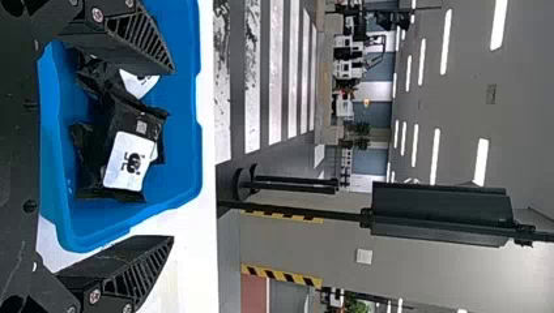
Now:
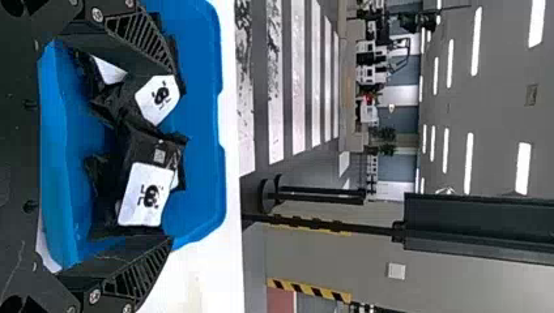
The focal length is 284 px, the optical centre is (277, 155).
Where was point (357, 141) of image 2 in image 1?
[332, 134]
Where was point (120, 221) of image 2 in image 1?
[105, 183]
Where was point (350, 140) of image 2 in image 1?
[326, 133]
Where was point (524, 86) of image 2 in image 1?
[485, 86]
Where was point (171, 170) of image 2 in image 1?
[152, 141]
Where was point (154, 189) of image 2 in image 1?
[136, 157]
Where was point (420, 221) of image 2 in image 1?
[385, 207]
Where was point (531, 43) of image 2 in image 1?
[492, 46]
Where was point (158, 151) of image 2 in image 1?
[140, 123]
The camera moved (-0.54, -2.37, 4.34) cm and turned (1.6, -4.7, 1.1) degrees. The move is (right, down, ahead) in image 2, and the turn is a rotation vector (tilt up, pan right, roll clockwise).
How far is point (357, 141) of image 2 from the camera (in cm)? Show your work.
Match in image 1: (332, 134)
Lens distortion: small
With the camera's turn undone = (332, 134) rotated by (-1.6, 4.7, -1.1) degrees = (356, 140)
Disparity in x = 356 − 357 = -1 px, too small to triangulate
Estimated depth ≈ 705.5 cm
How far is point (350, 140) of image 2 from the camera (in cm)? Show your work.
Match in image 1: (326, 133)
Lens distortion: small
With the camera's turn undone = (326, 133) rotated by (-1.6, 4.7, -1.1) degrees = (350, 139)
Disparity in y = 139 − 140 = -1 px, too small to triangulate
Estimated depth ≈ 709.7 cm
